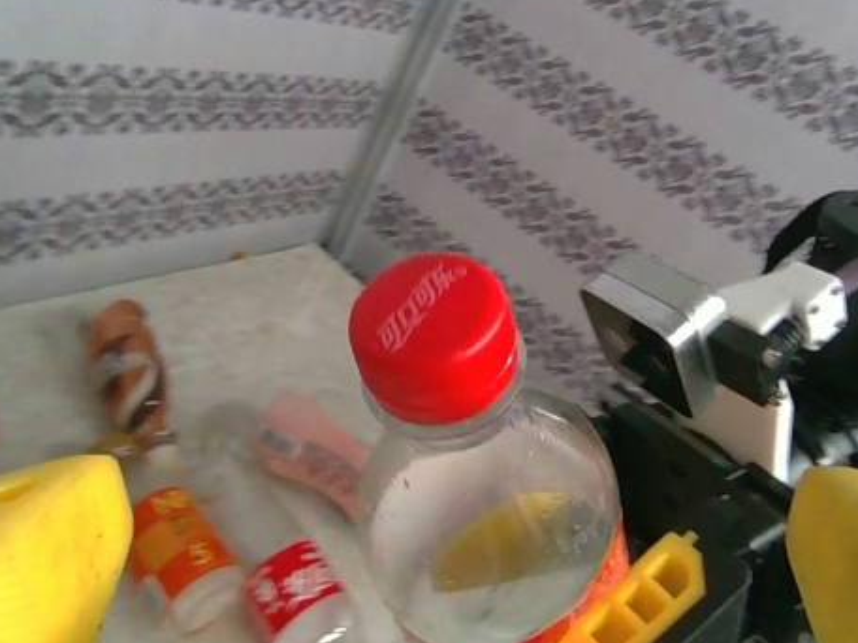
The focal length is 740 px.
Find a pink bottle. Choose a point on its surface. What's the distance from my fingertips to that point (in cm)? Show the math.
Where the fingertips would meet: at (460, 498), depth ≈ 9.4 cm
Pink bottle: at (307, 437), depth ≈ 61.7 cm
Ahead = object depth - fingertip depth = 61.7 - 9.4 = 52.3 cm
Right of the fingertips ≈ -12.3 cm
Down from the fingertips ≈ 14.0 cm
Distance = √(ahead² + right² + down²) = √(52.3² + (-12.3)² + 14.0²) = 55.5 cm
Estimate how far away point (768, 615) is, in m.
0.223
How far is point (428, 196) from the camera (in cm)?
97.9
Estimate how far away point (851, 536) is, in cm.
8.1
